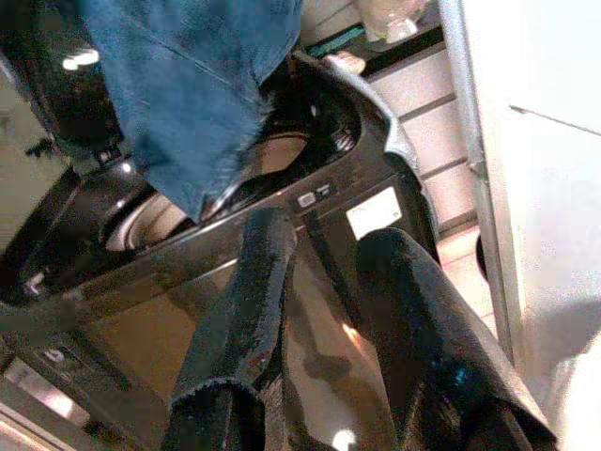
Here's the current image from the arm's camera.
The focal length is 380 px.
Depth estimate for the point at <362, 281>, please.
10.1 centimeters
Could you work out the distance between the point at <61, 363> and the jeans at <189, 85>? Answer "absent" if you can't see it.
37.3 centimeters
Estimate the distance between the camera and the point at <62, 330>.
44.3 centimeters
